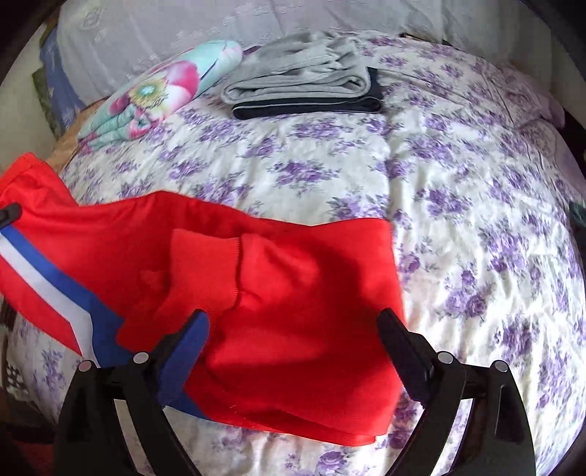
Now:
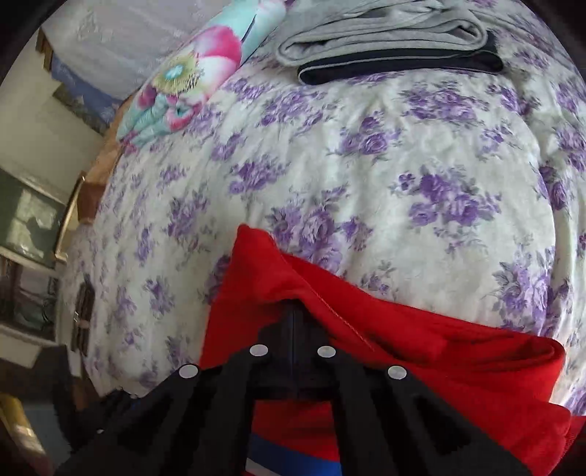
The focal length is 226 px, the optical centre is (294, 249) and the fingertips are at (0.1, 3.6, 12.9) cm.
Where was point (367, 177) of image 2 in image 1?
[256, 165]
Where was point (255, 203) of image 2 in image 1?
[185, 184]
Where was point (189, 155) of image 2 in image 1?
[143, 155]
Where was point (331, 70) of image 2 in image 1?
[254, 110]
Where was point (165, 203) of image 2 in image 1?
[117, 185]
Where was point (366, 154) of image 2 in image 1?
[259, 155]
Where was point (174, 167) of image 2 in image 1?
[129, 162]
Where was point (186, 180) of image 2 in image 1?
[136, 172]
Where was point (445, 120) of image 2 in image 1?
[315, 138]
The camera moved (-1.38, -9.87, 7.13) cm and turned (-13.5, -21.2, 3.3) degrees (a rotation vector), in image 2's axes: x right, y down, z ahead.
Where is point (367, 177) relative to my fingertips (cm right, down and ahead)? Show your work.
In image 1: (256, 165)
Lens distortion: small
With the camera's turn undone = (256, 165) rotated by (13.5, 21.2, -3.3) degrees = (334, 97)
Disparity in y = 97 - 177 = -80 px
Pixels from centre = 97 - 249 = -152 px
Depth = (focal length * move down - pixels from centre * move ahead) / disparity = (226 * (-9.87) - (-152) * 7.13) / (-80) = (-2230.62 - (-1083.76)) / (-80) = -1146.86 / (-80) = 14.3 cm
Right of the camera: about 5.0 cm
Down from the camera: about -5.0 cm
Offset = (right, down, depth) - fingertips = (5.0, -5.0, 14.3) - (0.1, 3.6, 12.9) = (4.9, -8.6, 1.4) cm
Would closing now pinch that exact spot? no
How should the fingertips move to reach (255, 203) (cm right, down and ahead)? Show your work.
In image 1: (185, 184)
Lens distortion: too large to triangulate
Depth by eye: about 18.2 cm
Right of the camera = (x - centre x) * depth / focal length = (255 - 294) * 18.2 / 226 = -3.1 cm
Down from the camera = (y - centre y) * depth / focal length = (203 - 249) * 18.2 / 226 = -3.7 cm
Offset = (right, down, depth) - fingertips = (-3.1, -3.7, 18.2) - (0.1, 3.6, 12.9) = (-3.2, -7.3, 5.3) cm
Would closing now pinch that exact spot? no
